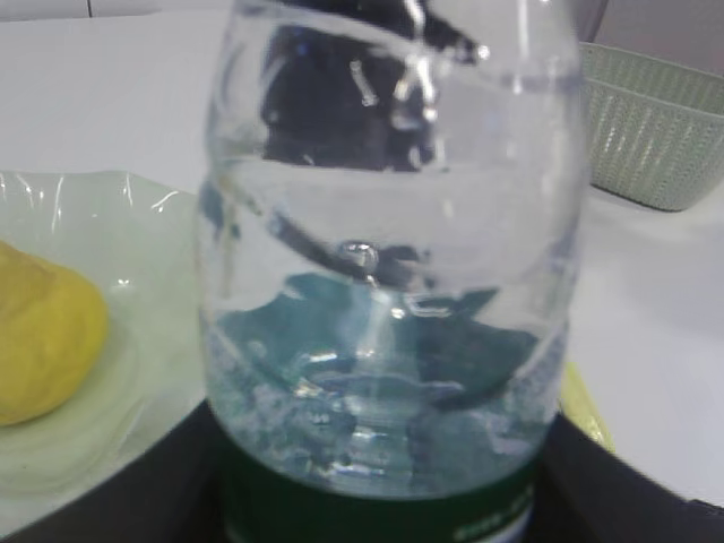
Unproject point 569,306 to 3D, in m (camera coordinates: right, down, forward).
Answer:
(0.135, 0.034, 0.364)

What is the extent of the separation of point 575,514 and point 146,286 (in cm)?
29.3

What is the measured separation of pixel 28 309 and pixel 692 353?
13.92 inches

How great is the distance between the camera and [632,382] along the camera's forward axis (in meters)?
0.311

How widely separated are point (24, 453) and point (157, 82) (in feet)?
1.588

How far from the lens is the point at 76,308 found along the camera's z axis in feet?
0.795

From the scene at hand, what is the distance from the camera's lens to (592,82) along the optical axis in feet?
1.580

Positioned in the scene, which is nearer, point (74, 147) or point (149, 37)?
point (74, 147)

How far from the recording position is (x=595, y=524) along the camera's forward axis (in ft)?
0.211

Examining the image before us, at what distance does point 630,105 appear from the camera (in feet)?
1.524

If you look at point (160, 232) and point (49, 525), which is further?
point (160, 232)

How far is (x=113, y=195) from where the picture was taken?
328mm

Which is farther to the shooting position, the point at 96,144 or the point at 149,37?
the point at 149,37

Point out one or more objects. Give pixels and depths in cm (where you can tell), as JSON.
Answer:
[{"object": "plate", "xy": [137, 226], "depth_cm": 32.5}, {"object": "bottle", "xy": [390, 260]}, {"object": "pear", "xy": [45, 341], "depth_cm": 22.8}]

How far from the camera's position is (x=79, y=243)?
1.059ft

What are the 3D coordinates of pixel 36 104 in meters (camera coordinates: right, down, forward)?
(-0.312, -0.143, 0.538)

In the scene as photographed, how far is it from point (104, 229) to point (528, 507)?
30.2 centimetres

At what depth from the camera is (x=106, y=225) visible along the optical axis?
0.326 meters
